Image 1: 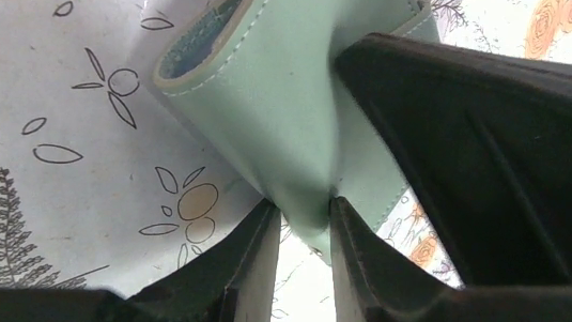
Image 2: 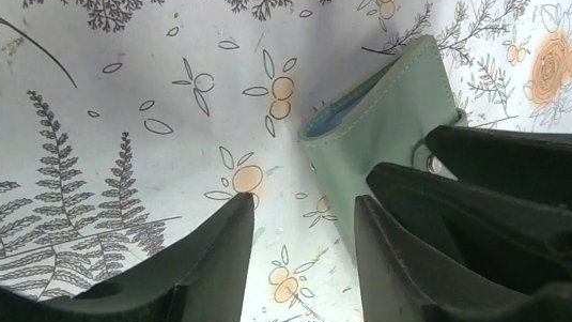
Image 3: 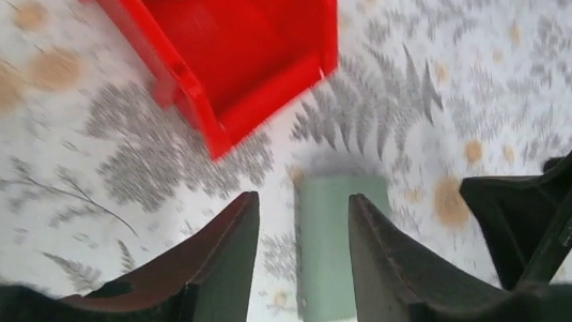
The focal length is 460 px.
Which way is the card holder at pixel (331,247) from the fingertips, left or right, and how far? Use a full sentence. I need to move sideways to line up with the card holder at pixel (331,247), and the move is 18mm to the right.
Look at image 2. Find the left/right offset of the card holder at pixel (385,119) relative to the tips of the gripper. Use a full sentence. The side-to-side move that centers the gripper on the card holder at pixel (385,119) is 31mm to the right.
